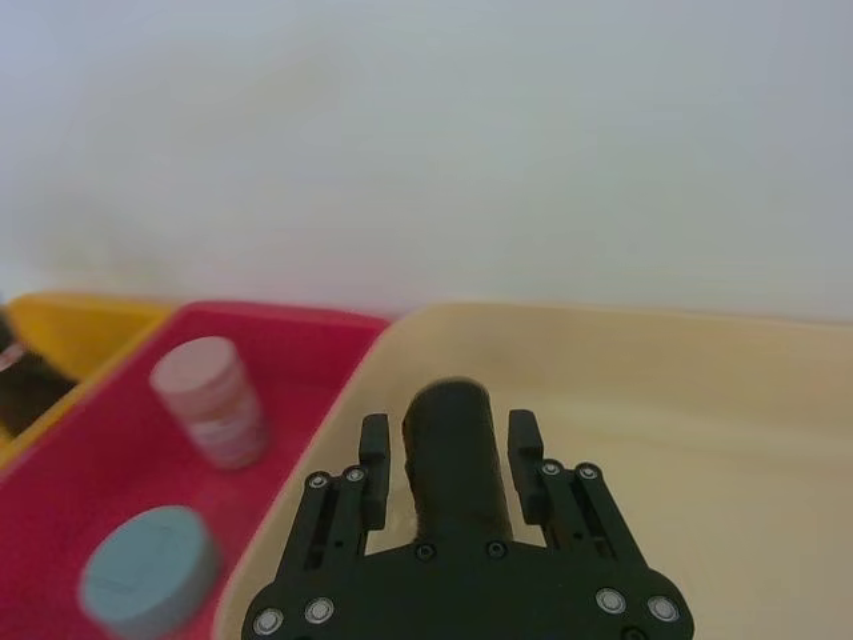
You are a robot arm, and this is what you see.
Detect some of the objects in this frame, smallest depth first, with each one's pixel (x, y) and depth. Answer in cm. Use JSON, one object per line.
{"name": "light blue round container", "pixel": [156, 570], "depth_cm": 21.4}
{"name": "beige plastic bin", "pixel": [724, 446], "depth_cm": 31.7}
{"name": "red plastic bin", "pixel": [116, 455], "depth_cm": 34.8}
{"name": "yellow plastic bin", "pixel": [84, 336], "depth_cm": 44.6}

